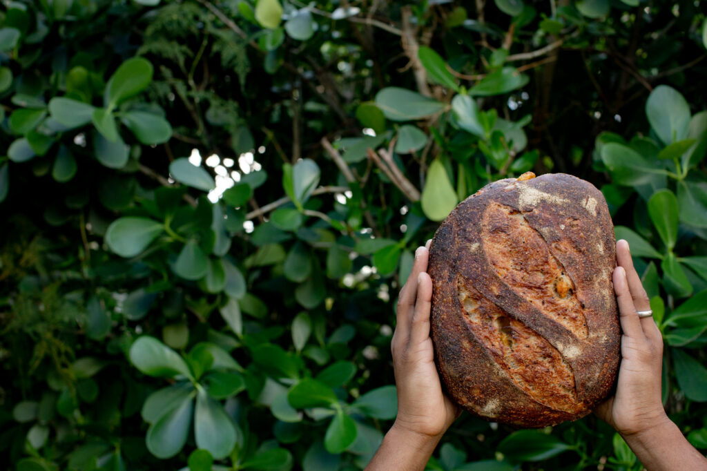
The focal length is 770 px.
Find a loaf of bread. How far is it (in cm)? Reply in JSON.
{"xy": [525, 300], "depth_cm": 73.8}
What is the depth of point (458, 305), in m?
0.76
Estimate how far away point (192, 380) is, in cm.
105.3
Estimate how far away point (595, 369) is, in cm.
73.7
